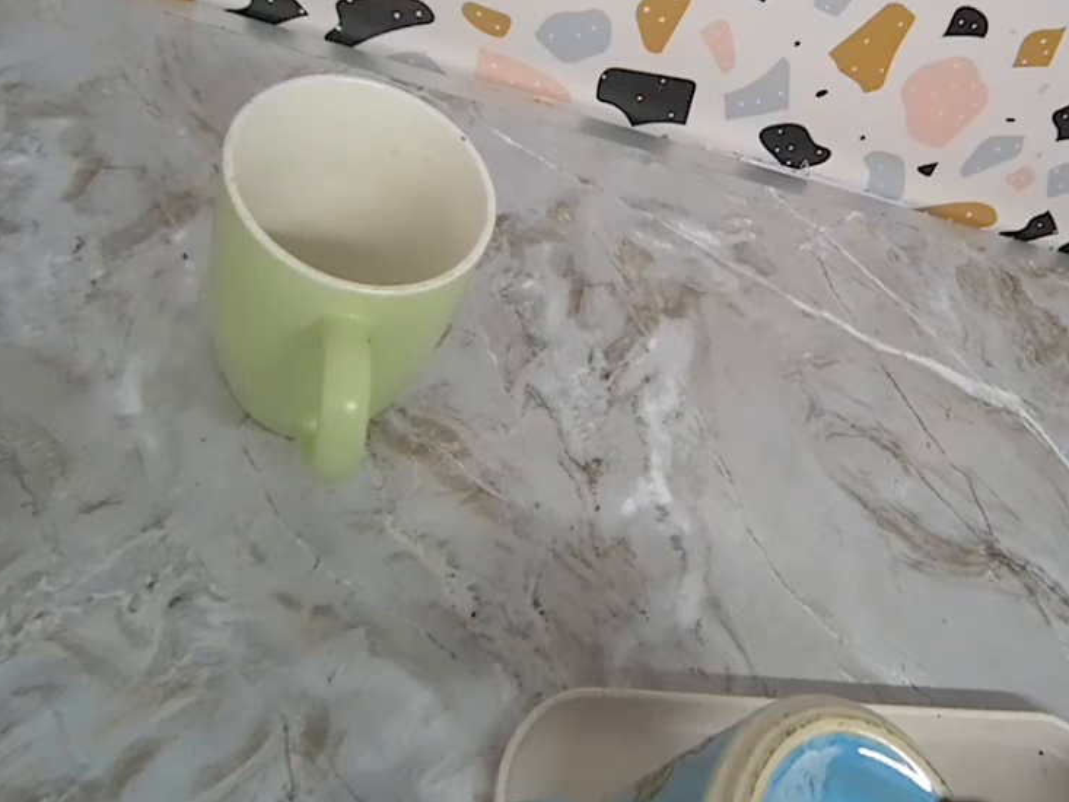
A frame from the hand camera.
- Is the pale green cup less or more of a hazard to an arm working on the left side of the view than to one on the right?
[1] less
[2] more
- 2
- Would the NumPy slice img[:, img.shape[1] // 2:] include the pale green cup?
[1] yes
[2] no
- 2
